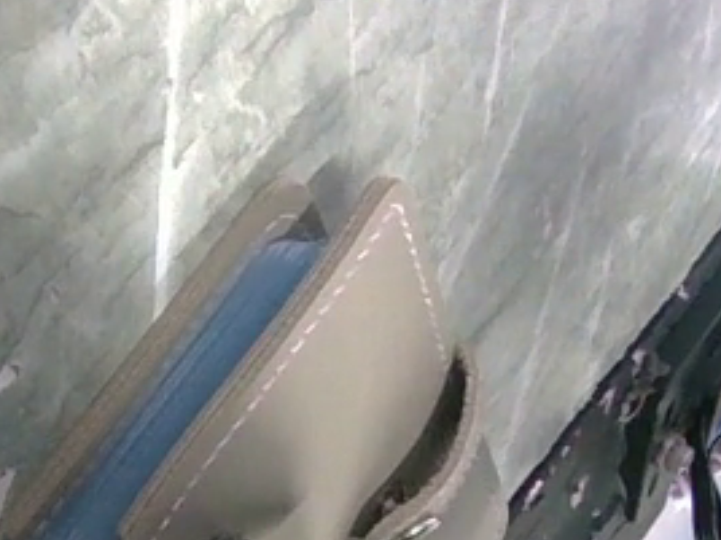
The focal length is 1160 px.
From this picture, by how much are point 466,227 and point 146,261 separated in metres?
0.082

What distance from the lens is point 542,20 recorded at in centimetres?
20.0

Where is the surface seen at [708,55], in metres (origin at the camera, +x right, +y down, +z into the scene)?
(0.082, -0.050, 0.284)

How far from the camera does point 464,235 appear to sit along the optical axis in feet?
0.674

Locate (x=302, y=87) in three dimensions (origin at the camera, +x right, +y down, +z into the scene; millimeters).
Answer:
(-7, -22, 149)

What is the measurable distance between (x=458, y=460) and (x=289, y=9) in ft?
0.252

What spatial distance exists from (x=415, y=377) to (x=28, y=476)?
0.204 feet

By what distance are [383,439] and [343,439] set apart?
0.013m

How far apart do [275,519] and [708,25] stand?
177mm

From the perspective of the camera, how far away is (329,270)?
14.0 centimetres

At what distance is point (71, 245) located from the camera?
124 millimetres

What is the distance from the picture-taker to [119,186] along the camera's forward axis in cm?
12.8

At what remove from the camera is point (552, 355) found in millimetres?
272

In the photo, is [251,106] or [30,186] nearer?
[30,186]

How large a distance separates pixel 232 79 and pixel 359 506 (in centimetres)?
6.9

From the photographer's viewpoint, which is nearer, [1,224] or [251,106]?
[1,224]

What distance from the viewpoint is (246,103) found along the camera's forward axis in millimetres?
141

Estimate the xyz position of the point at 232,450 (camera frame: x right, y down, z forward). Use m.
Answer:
(-0.015, 0.021, 0.135)

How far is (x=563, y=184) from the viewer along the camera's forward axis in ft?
0.774

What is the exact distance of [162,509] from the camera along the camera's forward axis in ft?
0.423
